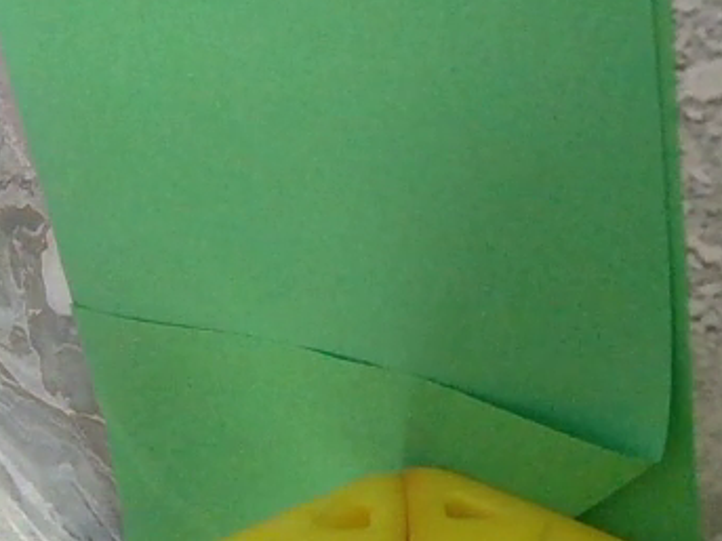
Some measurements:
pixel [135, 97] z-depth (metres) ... 0.106
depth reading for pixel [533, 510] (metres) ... 0.080
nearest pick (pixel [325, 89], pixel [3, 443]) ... pixel [325, 89]
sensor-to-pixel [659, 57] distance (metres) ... 0.058
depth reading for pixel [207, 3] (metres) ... 0.089
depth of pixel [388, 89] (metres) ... 0.076
